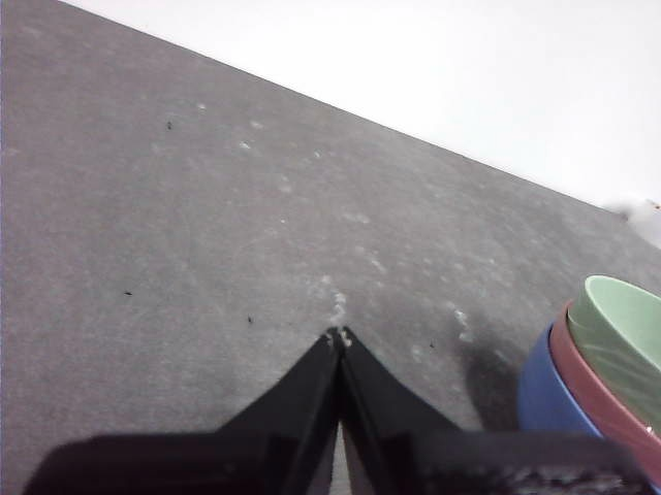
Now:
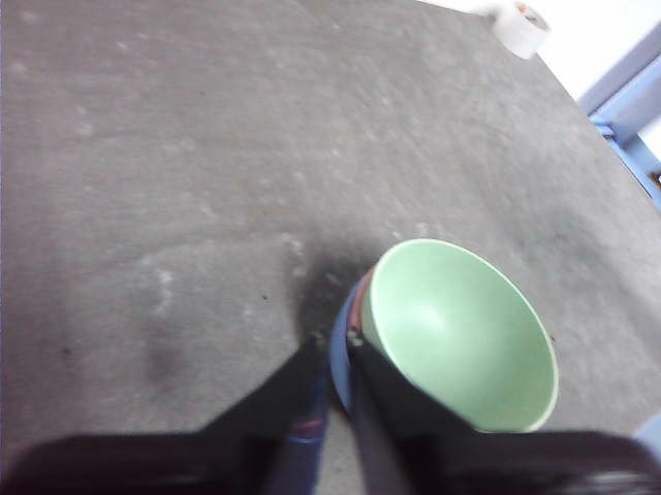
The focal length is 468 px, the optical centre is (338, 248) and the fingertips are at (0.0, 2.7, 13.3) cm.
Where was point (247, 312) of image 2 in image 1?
[415, 352]
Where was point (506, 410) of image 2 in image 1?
out of view
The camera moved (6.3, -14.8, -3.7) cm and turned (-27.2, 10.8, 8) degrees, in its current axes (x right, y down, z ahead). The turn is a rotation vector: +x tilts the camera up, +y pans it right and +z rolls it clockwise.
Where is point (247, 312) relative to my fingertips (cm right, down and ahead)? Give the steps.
Match in image 1: (415, 352)
Lens distortion: small
With the camera's turn undone = (415, 352) rotated by (27.2, -10.8, -8) degrees = (323, 120)
Shift in y = 120 − 312 = -192 px
Pixels from centre = 120 − 248 = -128 px
Depth = (focal length × move down − pixels from centre × move ahead) ÷ shift = (468 × (-14.8) − (-128) × (-3.7)) ÷ (-192) = (-6926.4 − 473.6) ÷ (-192) = -7400 ÷ (-192) = 38.5 cm
Right of the camera = (x − centre x) × depth ÷ focal length = (247 − 338) × 38.5 ÷ 468 = -7.5 cm
Down from the camera = (y − centre y) × depth ÷ focal length = (312 − 248) × 38.5 ÷ 468 = 5.3 cm
Offset = (right, down, depth) − fingertips = (-7.5, 5.3, 38.5) − (0.0, 2.7, 13.3) = (-7.5, 2.6, 25.2) cm
Between the fingers? no
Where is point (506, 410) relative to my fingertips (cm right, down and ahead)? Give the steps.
Match in image 1: out of view, so can't triangulate
Depth ≈ 34.0 cm
Right of the camera = (x − centre x) × depth ÷ focal length = (506 − 338) × 34.0 ÷ 468 = 12.2 cm
Down from the camera = (y − centre y) × depth ÷ focal length = (410 − 248) × 34.0 ÷ 468 = 11.8 cm
Offset = (right, down, depth) − fingertips = (12.2, 11.8, 34.0) − (0.0, 2.7, 13.3) = (12.2, 9.1, 20.7) cm
Between the fingers? no
